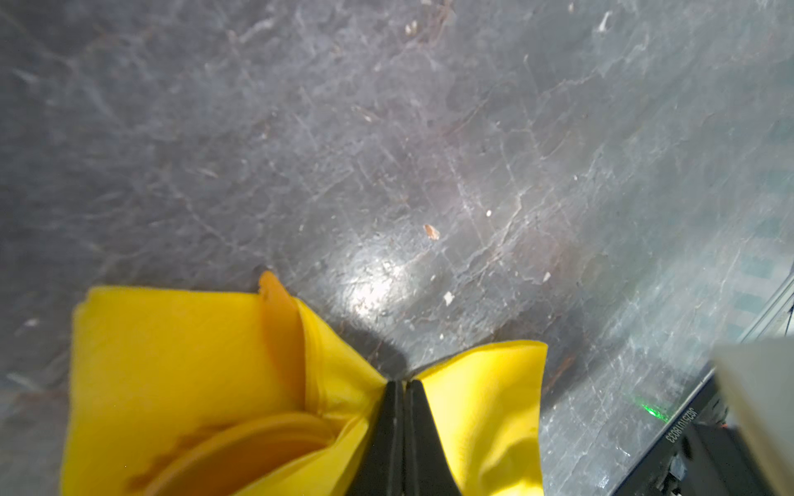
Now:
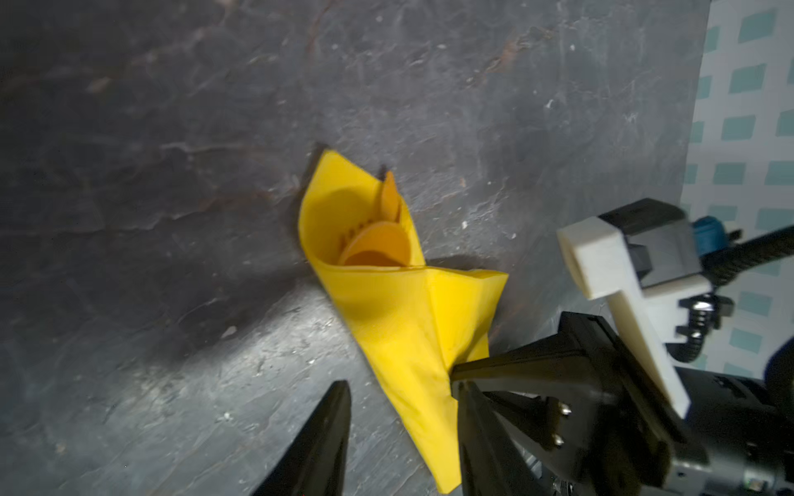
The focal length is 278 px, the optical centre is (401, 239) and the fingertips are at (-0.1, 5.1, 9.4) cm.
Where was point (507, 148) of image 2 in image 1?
[521, 137]
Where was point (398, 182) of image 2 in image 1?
[289, 285]
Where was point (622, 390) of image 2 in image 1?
out of view
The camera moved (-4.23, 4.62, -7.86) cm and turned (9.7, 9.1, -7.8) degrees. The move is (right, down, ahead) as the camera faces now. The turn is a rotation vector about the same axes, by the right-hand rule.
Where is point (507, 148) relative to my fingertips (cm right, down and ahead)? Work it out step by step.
In image 1: (521, 137)
Lens distortion: small
Corrected for the turn = (521, 137) rotated by (-9.7, -9.1, 7.8) degrees = (476, 204)
Disparity in y = 204 − 148 = 56 px
Pixels from centre = 204 − 239 = -35 px
Depth = (focal length × move down − pixels from centre × move ahead) / disparity = (278 × 4.62 − (-35) × (-7.86)) / 56 = (1284.36 − 275.1) / 56 = 1009.26 / 56 = 18.0 cm
Right of the camera ≈ 6.8 cm
Down from the camera ≈ -5.5 cm
Offset = (right, down, depth) − fingertips = (6.8, -5.5, 18.0) − (-0.1, 5.1, 9.4) = (6.9, -10.6, 8.6) cm
Between the fingers? no
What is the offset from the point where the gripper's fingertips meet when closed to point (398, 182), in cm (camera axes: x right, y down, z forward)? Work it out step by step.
In image 1: (289, 285)
Lens distortion: small
Corrected for the turn = (289, 285) rotated by (-9.7, -9.1, 7.8) degrees = (218, 320)
Disparity in x = 218 − 398 = -180 px
Pixels from centre = 218 − 401 = -183 px
Depth = (focal length × move right − pixels from centre × move ahead) / disparity = (278 × (-4.23) − (-183) × (-7.86)) / (-180) = (-1175.94 − 1438.38) / (-180) = -2614.32 / (-180) = 14.5 cm
Right of the camera ≈ -0.2 cm
Down from the camera ≈ -2.8 cm
Offset = (right, down, depth) − fingertips = (-0.2, -2.8, 14.5) − (-0.1, 5.1, 9.4) = (-0.1, -7.9, 5.1) cm
Between the fingers? no
